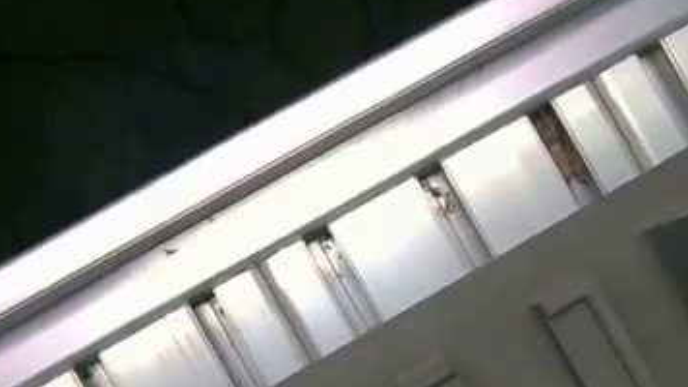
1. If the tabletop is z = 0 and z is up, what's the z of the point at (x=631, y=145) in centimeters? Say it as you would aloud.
Zero centimetres
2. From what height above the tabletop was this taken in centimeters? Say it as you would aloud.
Twenty-three centimetres
